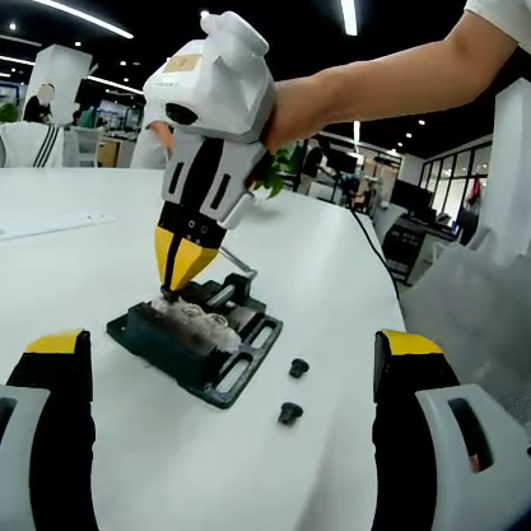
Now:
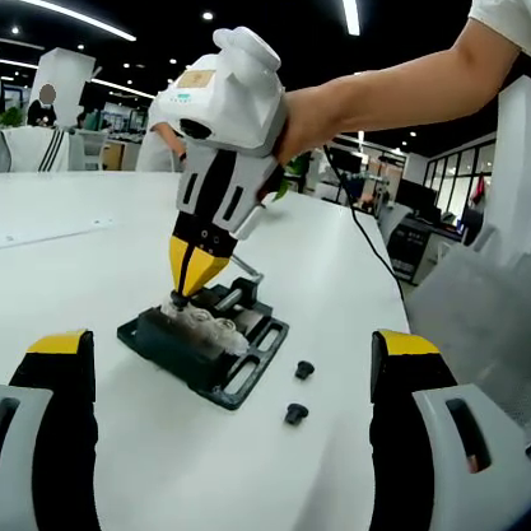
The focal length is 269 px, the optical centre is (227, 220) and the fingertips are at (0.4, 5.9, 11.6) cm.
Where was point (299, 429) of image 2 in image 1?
[294, 428]
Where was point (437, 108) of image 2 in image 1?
[428, 99]
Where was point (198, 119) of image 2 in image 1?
[183, 103]
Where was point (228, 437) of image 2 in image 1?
[220, 436]
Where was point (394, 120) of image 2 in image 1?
[383, 110]
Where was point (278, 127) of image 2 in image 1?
[265, 113]
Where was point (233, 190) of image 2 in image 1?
[221, 178]
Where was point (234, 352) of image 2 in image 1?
[226, 349]
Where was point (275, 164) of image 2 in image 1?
[264, 151]
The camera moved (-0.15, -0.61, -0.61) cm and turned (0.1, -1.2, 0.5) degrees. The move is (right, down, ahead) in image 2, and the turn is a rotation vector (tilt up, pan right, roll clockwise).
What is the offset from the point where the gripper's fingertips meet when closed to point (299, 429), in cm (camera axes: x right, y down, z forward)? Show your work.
In image 1: (294, 428)
Lens distortion: too large to triangulate
Depth by eye ≈ 17.4 cm
Right of the camera ≈ 6.2 cm
Down from the camera ≈ 18.0 cm
Offset = (right, down, depth) − fingertips = (6.2, 18.0, 17.4) − (0.4, 5.9, 11.6) = (5.8, 12.1, 5.8) cm
Between the fingers? no
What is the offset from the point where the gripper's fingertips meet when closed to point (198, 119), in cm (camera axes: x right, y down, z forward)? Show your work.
In image 1: (183, 103)
Lens distortion: too large to triangulate
Depth by eye ≈ 15.1 cm
Right of the camera ≈ -1.7 cm
Down from the camera ≈ -6.0 cm
Offset = (right, down, depth) − fingertips = (-1.7, -6.0, 15.1) − (0.4, 5.9, 11.6) = (-2.1, -11.9, 3.5) cm
Between the fingers? no
